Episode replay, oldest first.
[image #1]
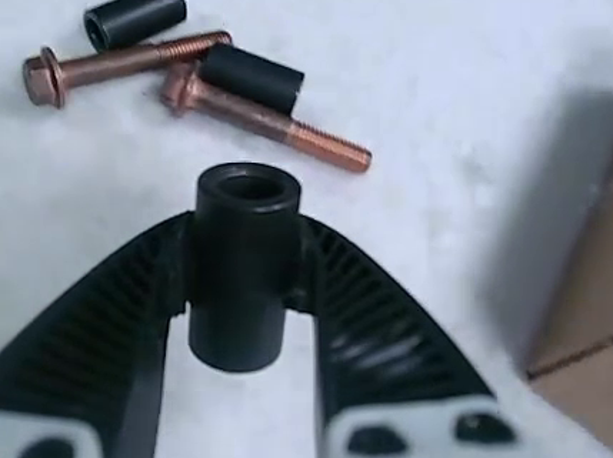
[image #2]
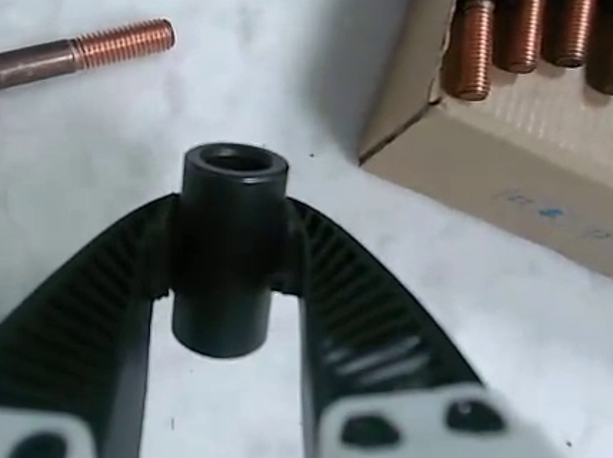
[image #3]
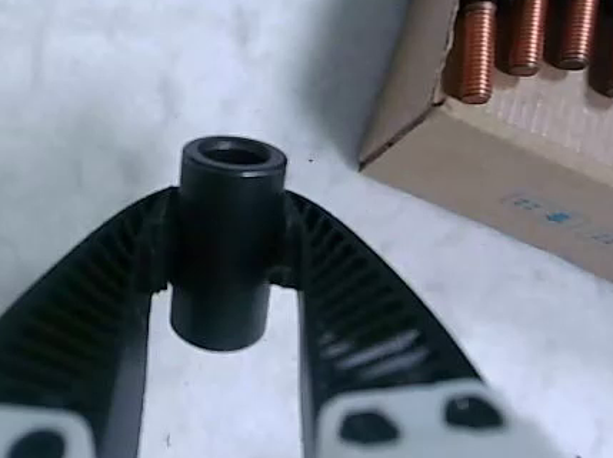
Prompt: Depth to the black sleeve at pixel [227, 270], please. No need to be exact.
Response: Its depth is about 0.12 meters.

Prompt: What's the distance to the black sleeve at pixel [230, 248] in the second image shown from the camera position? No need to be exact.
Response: 0.12 meters.

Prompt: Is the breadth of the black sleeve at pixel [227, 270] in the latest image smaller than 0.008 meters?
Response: No

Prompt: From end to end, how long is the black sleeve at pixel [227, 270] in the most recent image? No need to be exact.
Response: Roughly 0.04 meters.

